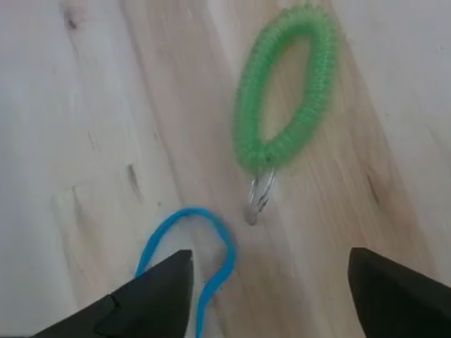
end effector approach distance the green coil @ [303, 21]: 5.0 centimeters
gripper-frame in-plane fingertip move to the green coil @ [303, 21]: right 1.2 centimeters, then up 7.3 centimeters
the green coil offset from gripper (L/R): right 1.2 centimeters
